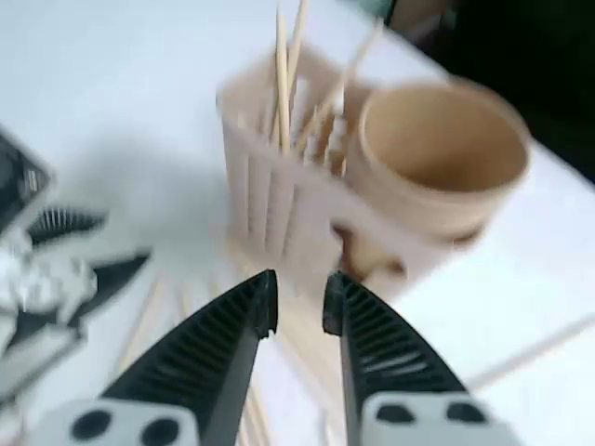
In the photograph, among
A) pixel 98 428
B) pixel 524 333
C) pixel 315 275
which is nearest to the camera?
pixel 98 428

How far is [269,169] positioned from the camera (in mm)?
212

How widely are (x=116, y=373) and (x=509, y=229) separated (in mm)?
341

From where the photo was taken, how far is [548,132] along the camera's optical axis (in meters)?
0.609

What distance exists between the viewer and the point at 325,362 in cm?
30.1

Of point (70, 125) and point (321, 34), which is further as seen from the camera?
point (321, 34)

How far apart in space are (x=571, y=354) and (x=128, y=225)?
365 mm

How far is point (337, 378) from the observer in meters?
0.298

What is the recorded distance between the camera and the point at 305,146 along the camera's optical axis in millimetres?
281

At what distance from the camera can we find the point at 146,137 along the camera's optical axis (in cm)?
38.6

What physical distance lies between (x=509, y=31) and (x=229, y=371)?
624mm

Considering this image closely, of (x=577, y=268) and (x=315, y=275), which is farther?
(x=577, y=268)

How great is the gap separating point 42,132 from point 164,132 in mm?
103

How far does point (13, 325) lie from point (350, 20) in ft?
1.606

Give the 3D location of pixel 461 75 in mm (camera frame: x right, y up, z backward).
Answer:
(251, 239, -682)

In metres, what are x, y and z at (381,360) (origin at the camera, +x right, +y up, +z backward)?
(0.016, -0.030, -0.092)

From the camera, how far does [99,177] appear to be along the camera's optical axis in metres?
0.357

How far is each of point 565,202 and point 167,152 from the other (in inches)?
15.00

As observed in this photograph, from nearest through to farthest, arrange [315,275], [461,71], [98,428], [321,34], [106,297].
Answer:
[98,428] < [106,297] < [315,275] < [321,34] < [461,71]

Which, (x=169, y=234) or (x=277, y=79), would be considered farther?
(x=169, y=234)

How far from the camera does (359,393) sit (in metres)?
0.083

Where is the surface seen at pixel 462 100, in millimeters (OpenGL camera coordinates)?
(75, 59, -202)

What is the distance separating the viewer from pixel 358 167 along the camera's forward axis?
0.595 ft
